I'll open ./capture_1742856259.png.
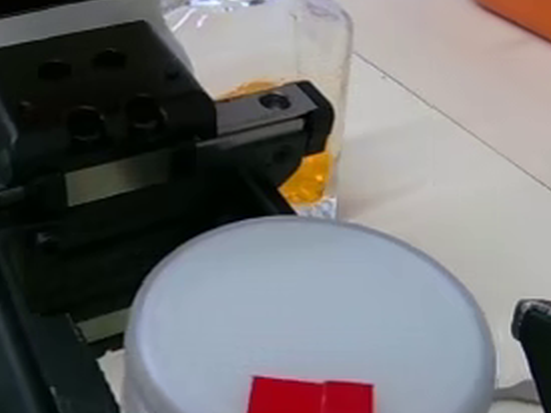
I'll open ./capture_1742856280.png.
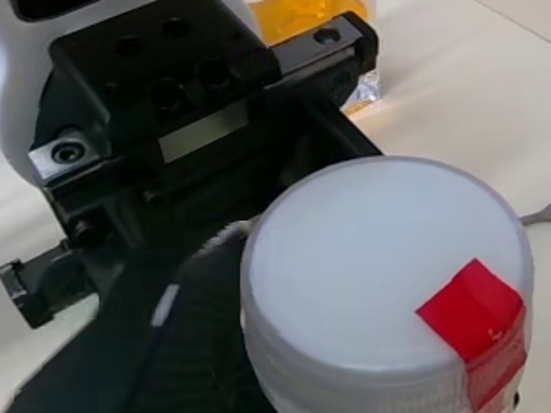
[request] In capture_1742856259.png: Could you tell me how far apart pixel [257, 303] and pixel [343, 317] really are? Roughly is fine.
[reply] 9 mm.
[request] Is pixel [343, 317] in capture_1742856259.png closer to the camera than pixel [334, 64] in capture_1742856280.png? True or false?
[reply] True.
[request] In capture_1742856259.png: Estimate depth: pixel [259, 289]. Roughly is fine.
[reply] 87 mm.
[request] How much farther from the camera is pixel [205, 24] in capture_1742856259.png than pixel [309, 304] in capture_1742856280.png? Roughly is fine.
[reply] 247 mm.
